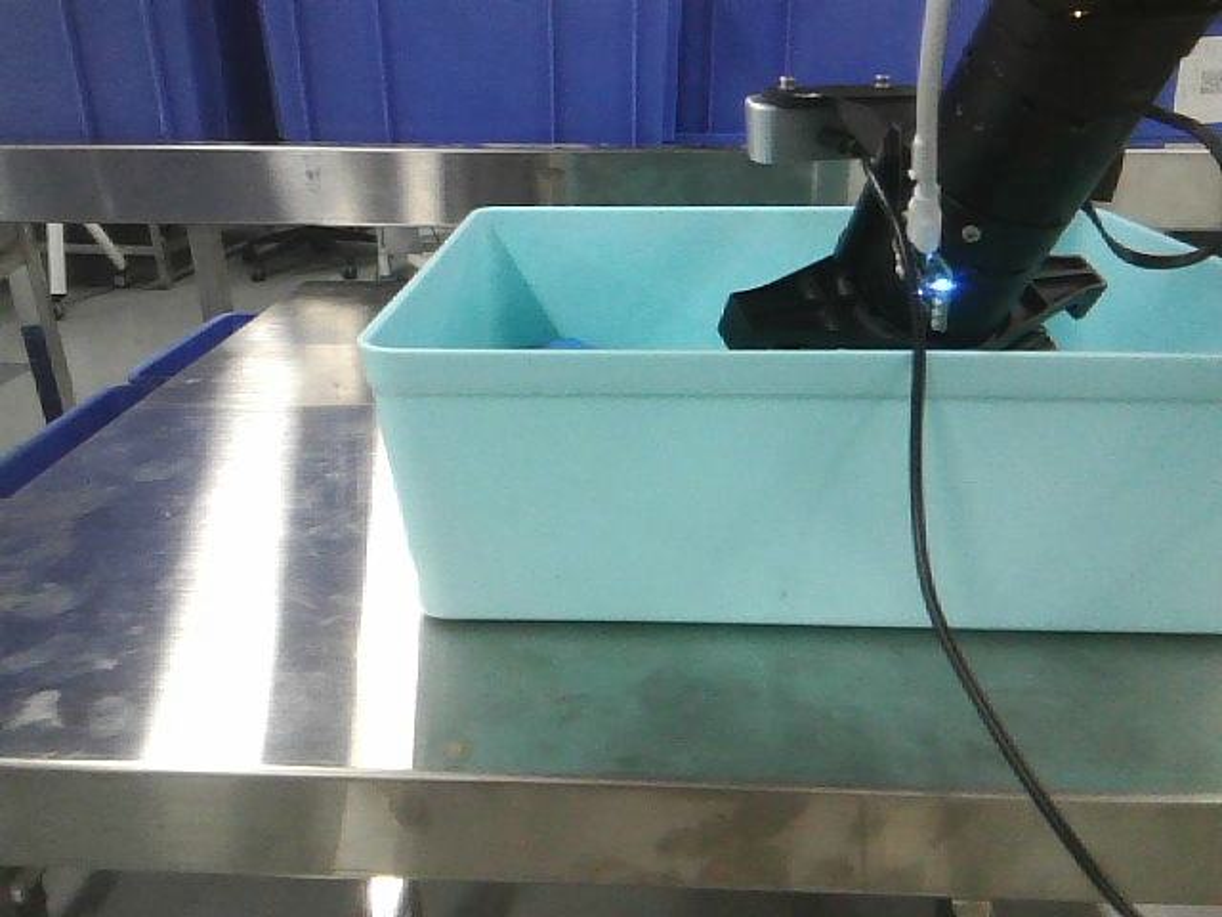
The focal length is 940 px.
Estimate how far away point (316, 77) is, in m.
0.769
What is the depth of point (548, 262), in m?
0.502
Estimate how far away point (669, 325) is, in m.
0.507
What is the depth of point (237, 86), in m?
0.842
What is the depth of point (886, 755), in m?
0.333
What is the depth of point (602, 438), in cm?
29.0
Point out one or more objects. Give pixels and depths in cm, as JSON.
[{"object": "blue crate on upper shelf", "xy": [338, 71], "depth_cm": 77.1}, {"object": "small blue block in tub", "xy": [560, 341], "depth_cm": 51.4}]
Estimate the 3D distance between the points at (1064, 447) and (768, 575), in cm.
9.8
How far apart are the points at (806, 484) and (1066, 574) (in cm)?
9.1
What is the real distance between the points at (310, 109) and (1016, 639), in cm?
69.9
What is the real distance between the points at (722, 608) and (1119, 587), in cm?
12.8
